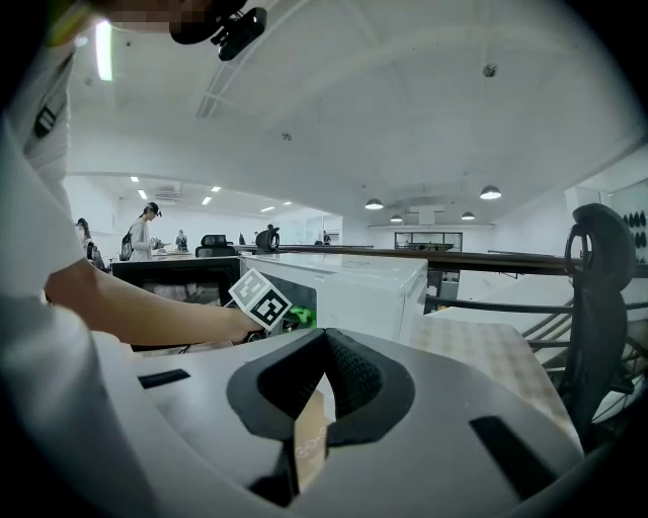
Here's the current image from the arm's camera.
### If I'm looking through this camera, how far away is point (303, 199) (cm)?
The camera is 389.1 centimetres from point (303, 199).

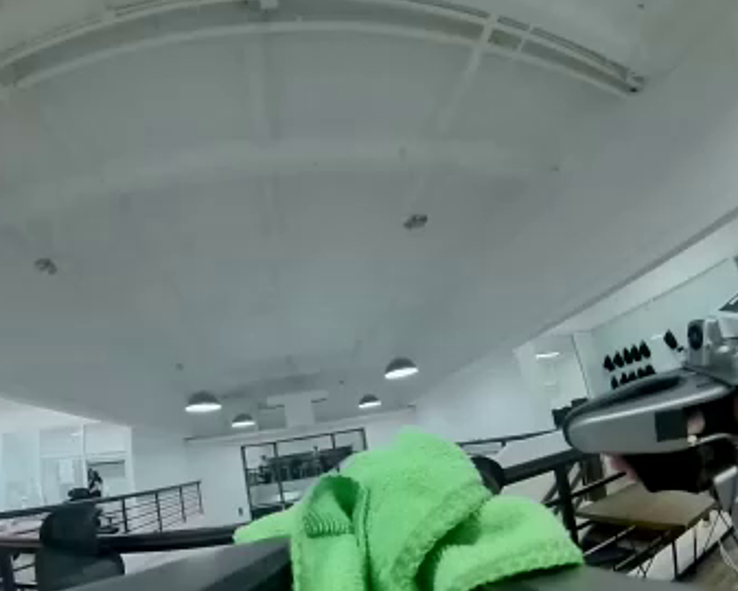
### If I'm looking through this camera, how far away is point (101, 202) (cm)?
The camera is 246.0 centimetres from point (101, 202).

